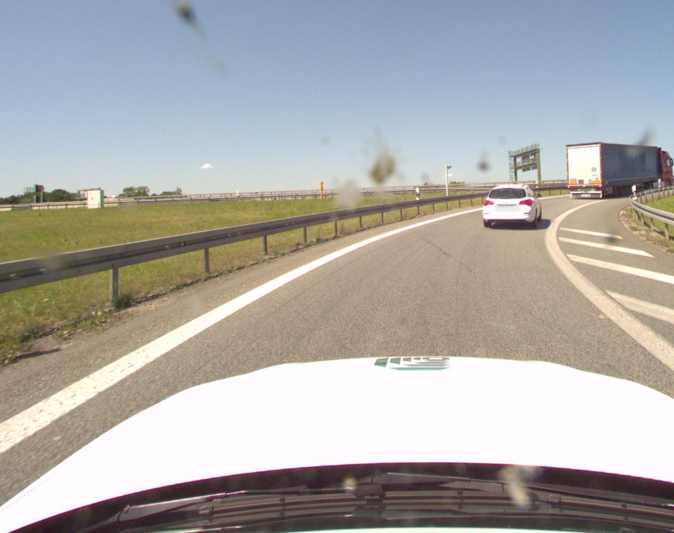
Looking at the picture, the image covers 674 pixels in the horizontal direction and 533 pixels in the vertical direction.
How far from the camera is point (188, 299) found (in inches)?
263

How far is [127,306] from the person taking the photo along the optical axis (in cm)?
649

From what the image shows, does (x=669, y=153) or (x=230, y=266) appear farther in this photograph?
(x=669, y=153)

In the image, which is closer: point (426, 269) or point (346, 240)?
point (426, 269)

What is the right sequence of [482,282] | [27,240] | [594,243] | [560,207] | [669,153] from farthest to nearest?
[669,153] → [560,207] → [27,240] → [594,243] → [482,282]

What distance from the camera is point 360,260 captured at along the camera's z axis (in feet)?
30.5

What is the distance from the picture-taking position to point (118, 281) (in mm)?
8044

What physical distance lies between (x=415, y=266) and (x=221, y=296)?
3594 mm

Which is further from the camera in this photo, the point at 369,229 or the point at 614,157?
the point at 614,157

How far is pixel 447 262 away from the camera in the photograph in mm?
8865

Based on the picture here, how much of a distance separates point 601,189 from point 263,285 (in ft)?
100

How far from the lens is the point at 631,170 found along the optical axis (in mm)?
32741

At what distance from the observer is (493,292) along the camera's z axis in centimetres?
647

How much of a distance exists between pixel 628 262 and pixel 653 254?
4.48ft

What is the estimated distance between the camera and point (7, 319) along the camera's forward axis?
20.5 feet

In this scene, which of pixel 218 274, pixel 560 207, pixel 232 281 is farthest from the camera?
pixel 560 207

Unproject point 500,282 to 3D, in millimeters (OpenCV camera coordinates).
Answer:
(2556, 267, 7029)

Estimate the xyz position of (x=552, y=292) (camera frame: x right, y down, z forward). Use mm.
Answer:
(3022, 378, 6251)

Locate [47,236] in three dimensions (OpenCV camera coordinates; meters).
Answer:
(-8.46, -1.01, 15.22)

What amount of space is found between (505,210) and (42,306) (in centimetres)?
1176

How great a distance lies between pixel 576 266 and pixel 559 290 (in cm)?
208

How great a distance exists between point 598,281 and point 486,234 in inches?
258

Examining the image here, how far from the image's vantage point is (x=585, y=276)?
7089 mm
